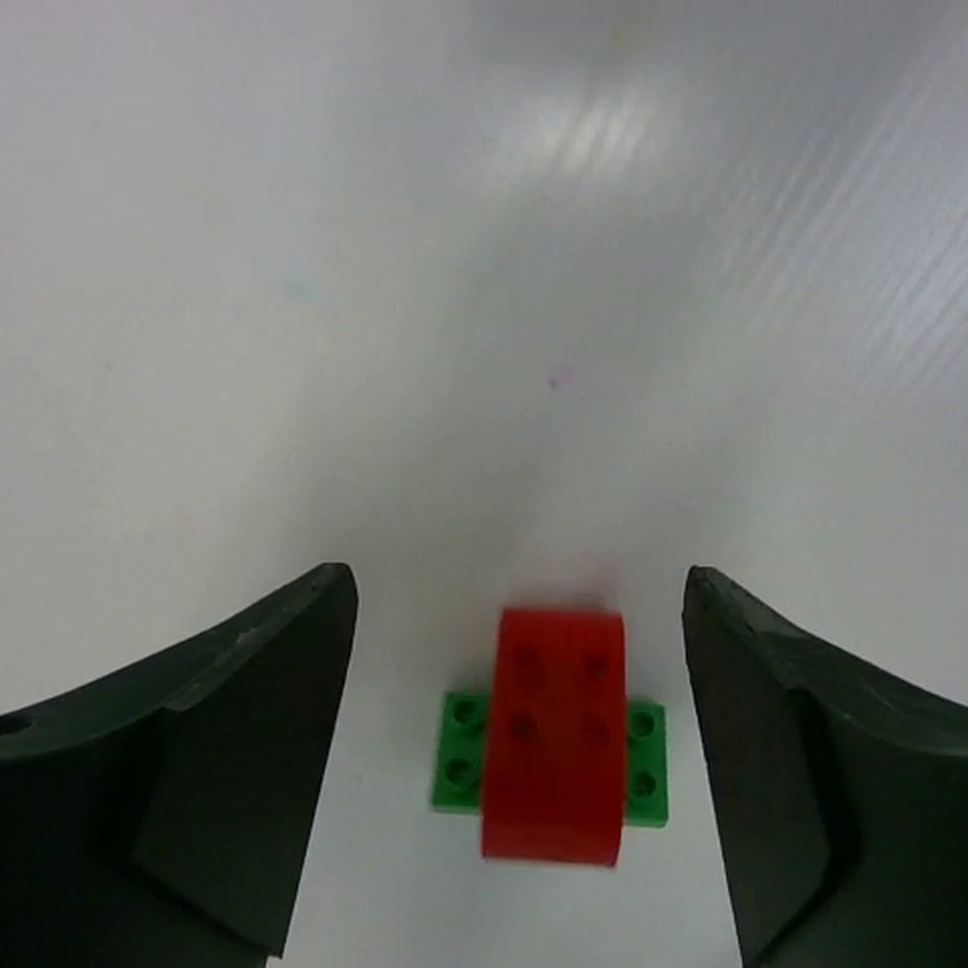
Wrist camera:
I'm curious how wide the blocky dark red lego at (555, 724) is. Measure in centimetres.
Roughly 3.3 centimetres.
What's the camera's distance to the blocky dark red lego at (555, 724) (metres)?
Roughly 0.192 metres.
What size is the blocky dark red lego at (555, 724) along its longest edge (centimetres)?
Roughly 6.0 centimetres.
